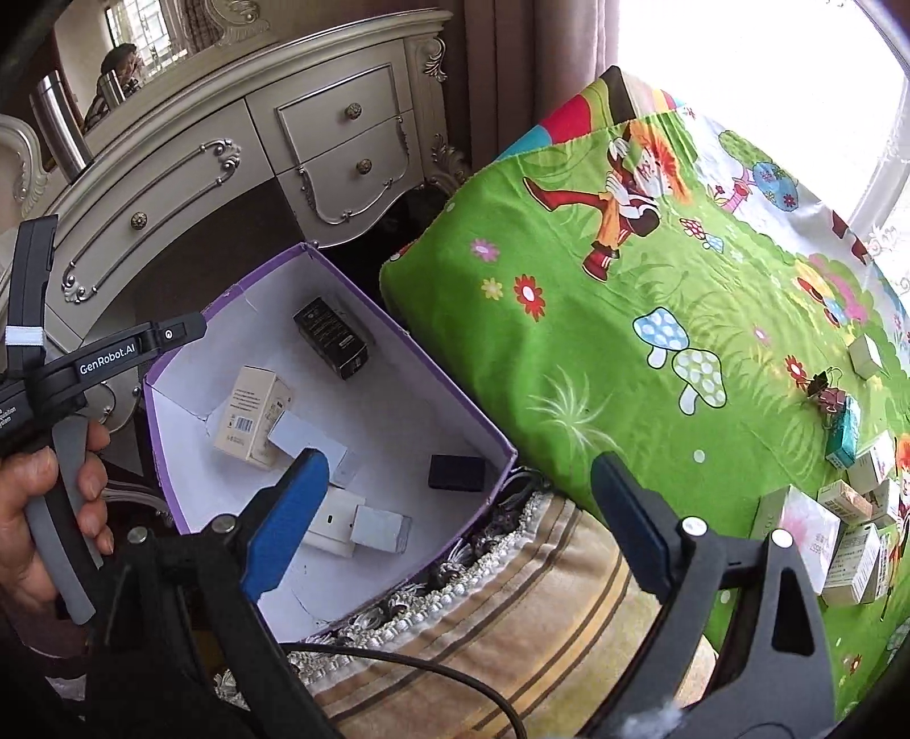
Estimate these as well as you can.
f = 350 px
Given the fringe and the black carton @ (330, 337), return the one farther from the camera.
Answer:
black carton
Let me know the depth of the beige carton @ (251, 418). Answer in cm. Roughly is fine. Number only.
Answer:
30
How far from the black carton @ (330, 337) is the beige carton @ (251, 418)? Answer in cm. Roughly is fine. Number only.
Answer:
12
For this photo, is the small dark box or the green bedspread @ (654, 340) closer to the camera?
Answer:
green bedspread
